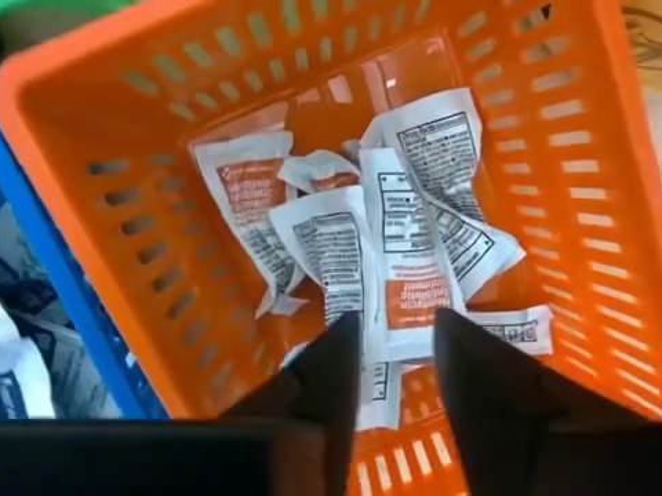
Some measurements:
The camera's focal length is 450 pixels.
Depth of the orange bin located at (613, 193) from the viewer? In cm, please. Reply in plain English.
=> The distance between the camera and the orange bin located at (613, 193) comes out to 9.6 cm.
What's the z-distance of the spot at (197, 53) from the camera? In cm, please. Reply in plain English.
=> Relative to the camera, the spot at (197, 53) sits at a depth of 9.7 cm.
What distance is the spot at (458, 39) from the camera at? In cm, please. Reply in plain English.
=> The spot at (458, 39) is at a depth of 12.6 cm.
